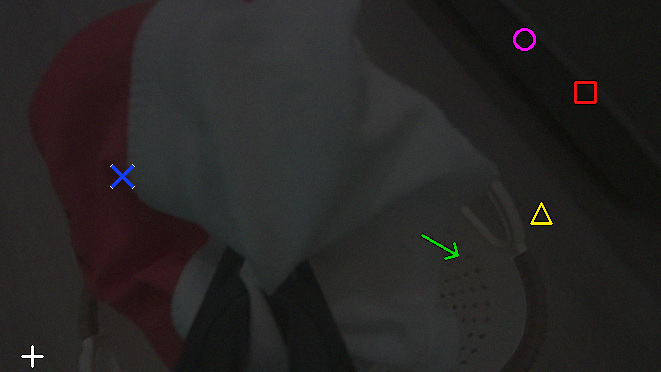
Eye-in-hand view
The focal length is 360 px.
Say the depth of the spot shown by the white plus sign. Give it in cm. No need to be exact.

It's roughly 33 cm from the lens.

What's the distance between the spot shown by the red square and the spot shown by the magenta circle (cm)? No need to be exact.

About 8 cm.

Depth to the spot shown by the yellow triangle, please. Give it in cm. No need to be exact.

It's 46 cm away.

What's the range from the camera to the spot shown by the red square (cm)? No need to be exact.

It's about 37 cm away.

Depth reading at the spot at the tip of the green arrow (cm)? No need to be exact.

I'd estimate 31 cm.

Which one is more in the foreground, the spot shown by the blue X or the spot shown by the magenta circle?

Pretty sure it's the spot shown by the blue X.

